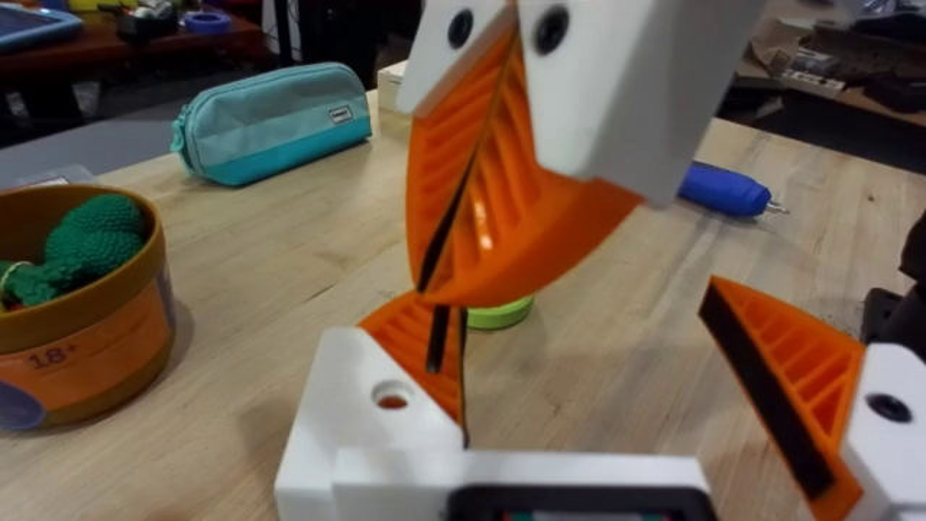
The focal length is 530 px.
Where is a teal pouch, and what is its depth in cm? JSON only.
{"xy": [275, 123], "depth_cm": 57.1}
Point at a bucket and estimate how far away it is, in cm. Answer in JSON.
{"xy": [102, 348], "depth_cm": 29.5}
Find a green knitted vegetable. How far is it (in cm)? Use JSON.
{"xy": [80, 239], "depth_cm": 31.2}
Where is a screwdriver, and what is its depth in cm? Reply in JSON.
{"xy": [724, 188], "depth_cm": 58.2}
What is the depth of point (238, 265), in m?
0.455
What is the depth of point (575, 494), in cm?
11.0
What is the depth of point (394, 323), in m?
0.173
